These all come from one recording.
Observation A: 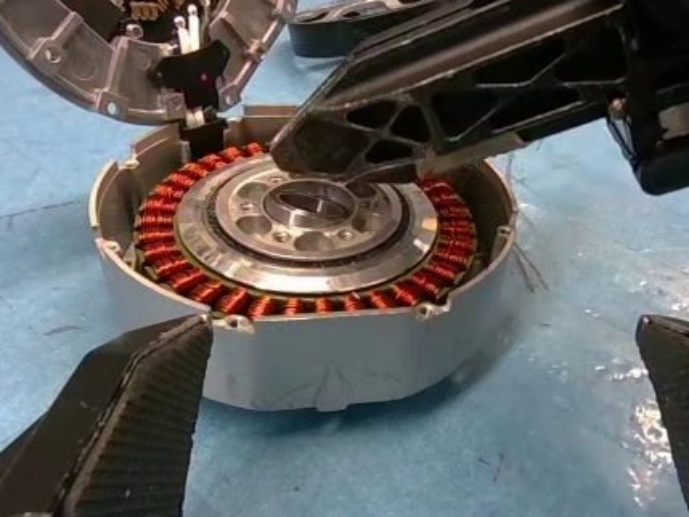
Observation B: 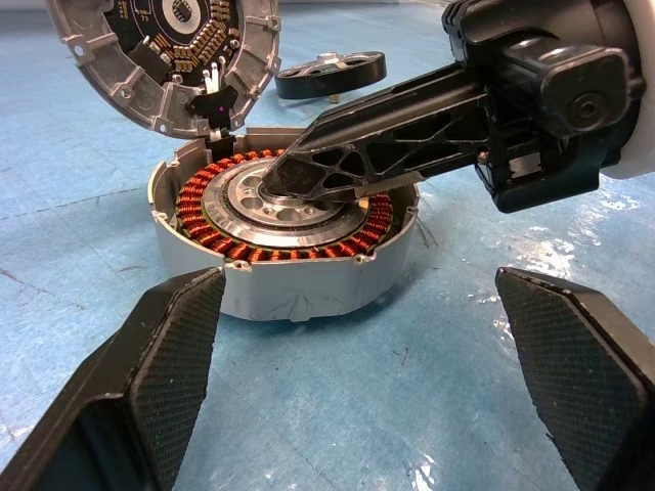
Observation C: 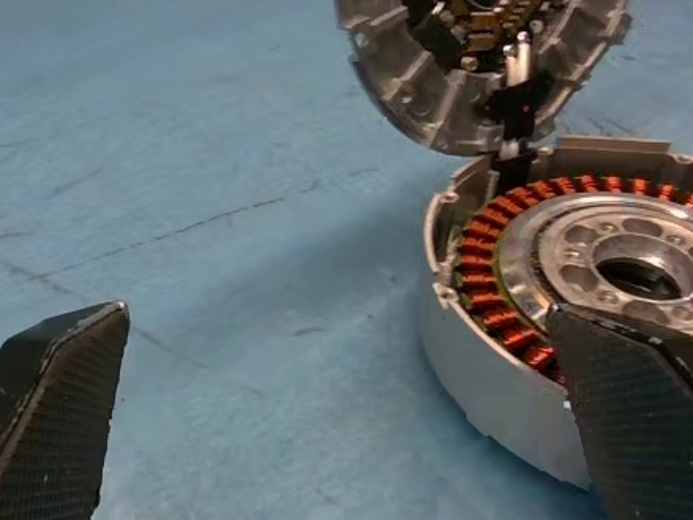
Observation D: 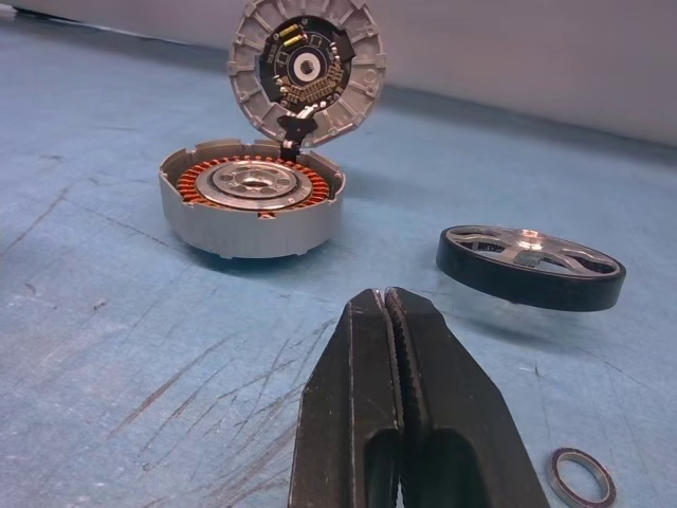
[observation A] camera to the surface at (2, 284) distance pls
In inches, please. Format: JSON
{"result_in": 6.4}
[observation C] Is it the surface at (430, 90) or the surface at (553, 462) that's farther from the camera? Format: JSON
{"result": "surface at (430, 90)"}
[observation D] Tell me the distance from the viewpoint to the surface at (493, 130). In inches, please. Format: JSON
{"result_in": 18.0}
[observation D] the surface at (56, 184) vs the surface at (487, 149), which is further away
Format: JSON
{"result": "surface at (487, 149)"}
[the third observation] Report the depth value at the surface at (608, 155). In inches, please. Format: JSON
{"result_in": 6.6}
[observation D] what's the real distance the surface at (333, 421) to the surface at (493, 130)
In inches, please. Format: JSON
{"result_in": 18.2}
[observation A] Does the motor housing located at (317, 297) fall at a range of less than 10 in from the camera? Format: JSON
{"result": true}
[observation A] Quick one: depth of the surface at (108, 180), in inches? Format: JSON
{"result_in": 5.8}
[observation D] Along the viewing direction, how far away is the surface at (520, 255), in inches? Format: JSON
{"result_in": 8.0}
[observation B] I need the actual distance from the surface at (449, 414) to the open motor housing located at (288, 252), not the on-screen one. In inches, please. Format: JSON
{"result_in": 2.7}
